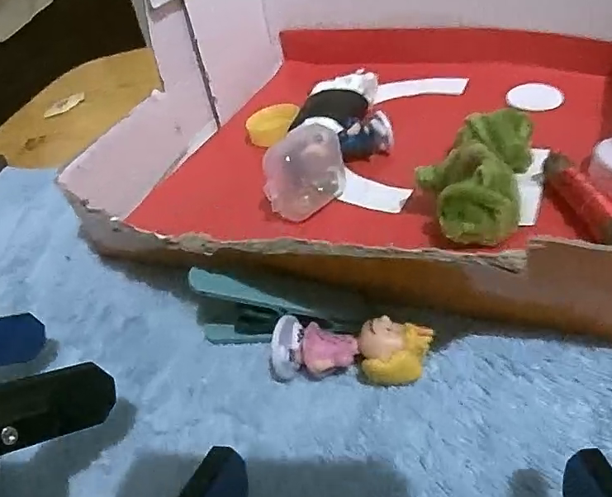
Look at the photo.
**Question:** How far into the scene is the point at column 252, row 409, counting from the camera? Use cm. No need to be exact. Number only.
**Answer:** 16

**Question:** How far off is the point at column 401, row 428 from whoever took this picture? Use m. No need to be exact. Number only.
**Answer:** 0.14

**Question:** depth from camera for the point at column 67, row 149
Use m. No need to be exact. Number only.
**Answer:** 0.39

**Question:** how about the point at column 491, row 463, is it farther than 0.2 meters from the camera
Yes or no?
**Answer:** no

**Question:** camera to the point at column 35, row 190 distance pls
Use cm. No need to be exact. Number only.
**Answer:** 34

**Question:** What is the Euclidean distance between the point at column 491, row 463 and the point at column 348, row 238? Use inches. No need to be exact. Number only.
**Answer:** 4

